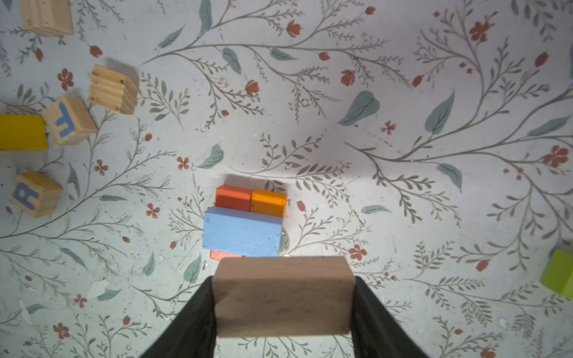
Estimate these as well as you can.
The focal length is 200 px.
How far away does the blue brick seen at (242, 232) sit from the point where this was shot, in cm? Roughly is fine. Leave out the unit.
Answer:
15
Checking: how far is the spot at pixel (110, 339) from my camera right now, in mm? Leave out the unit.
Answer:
215
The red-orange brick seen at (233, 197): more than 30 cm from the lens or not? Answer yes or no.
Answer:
No.
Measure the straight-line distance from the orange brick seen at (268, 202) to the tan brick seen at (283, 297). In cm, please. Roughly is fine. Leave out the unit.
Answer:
9
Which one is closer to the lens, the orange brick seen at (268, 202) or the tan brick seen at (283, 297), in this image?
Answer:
tan brick
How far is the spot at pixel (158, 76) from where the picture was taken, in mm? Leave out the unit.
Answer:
174
